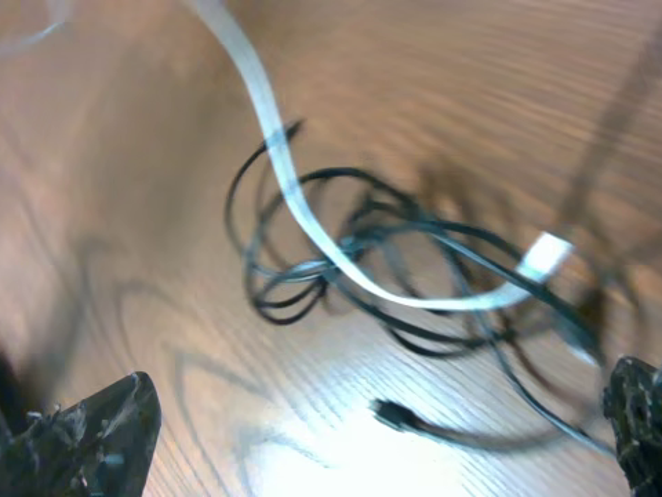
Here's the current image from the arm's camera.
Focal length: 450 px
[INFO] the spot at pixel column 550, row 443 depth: 0.232m.
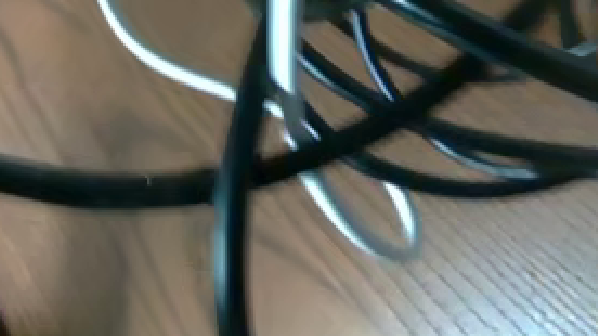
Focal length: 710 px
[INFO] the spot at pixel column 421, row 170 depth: 0.284m.
